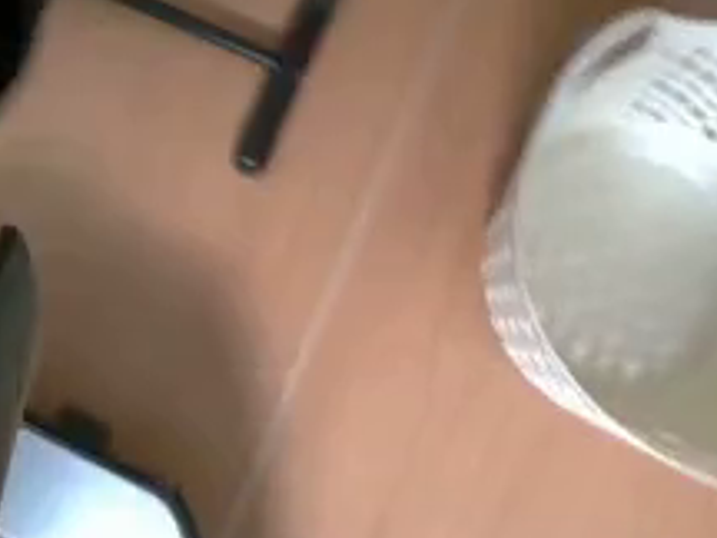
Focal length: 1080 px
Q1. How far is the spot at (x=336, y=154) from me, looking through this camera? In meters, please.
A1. It's about 1.214 m away.

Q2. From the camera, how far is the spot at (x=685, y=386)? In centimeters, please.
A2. Roughly 120.2 cm from the viewpoint.

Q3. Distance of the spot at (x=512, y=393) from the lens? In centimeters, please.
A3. Somewhere near 121.9 cm.

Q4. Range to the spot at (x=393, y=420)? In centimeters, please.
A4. It's 120.4 cm away.

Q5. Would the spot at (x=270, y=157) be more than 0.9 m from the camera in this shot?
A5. Yes

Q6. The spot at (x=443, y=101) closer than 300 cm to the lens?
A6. Yes

